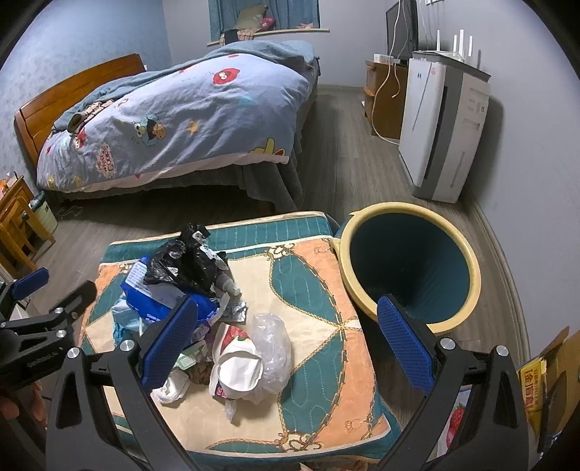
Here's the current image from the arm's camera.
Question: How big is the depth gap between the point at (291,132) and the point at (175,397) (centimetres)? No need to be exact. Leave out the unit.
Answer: 27

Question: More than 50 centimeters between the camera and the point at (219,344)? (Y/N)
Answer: N

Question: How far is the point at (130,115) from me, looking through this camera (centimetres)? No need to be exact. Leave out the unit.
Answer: 56

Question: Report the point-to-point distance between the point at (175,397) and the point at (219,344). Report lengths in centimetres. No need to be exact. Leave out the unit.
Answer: 11

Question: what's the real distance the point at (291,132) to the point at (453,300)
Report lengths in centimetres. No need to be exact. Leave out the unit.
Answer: 49

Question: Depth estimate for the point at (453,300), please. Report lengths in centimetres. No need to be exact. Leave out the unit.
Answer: 31

